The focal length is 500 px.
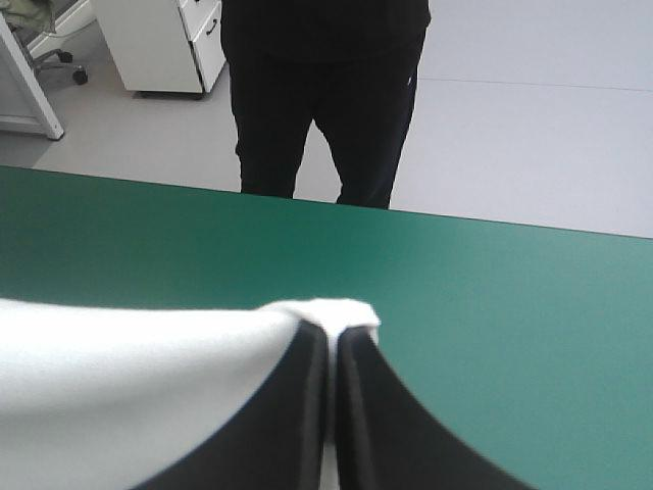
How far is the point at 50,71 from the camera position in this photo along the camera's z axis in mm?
2497

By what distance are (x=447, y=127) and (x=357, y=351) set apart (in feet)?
5.979

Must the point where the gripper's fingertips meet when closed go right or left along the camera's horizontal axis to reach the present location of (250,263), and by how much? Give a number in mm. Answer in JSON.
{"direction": "left", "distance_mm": 100}

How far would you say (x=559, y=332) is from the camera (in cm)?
56.1

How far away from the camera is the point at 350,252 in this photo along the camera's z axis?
0.662m

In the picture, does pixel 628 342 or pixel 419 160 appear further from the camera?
pixel 419 160

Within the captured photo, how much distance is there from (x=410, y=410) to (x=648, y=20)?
2.702 meters

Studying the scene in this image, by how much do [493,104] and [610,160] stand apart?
0.455 meters

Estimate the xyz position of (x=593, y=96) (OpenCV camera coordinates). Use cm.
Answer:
(98.8, -46.1, 187.9)

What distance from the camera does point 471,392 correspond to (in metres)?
0.523

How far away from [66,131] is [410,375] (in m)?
2.079

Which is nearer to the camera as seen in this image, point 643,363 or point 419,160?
point 643,363

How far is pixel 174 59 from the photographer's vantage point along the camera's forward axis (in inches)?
83.60

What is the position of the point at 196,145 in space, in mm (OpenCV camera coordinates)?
(-517, -303, 2022)

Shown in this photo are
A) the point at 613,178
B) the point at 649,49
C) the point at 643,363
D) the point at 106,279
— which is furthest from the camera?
the point at 649,49

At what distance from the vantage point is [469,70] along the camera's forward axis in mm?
2059

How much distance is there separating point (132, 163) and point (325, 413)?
2036 millimetres

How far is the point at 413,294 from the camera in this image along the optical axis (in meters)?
0.610

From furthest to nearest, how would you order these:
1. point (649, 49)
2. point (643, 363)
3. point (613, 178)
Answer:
point (649, 49)
point (613, 178)
point (643, 363)

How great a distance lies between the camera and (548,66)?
2.034 m

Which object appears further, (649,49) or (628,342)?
(649,49)

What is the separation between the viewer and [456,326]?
57.6cm

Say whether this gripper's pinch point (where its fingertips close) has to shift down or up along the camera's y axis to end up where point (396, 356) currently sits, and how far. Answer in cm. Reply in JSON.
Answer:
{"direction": "down", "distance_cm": 11.7}

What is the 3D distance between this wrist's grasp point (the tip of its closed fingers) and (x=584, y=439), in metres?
0.471

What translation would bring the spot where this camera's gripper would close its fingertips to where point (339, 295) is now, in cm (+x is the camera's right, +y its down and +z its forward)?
(1.5, 5.9, 49.5)

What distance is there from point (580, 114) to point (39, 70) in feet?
7.880

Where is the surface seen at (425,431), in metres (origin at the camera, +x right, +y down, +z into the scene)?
(0.015, 0.031, 0.074)
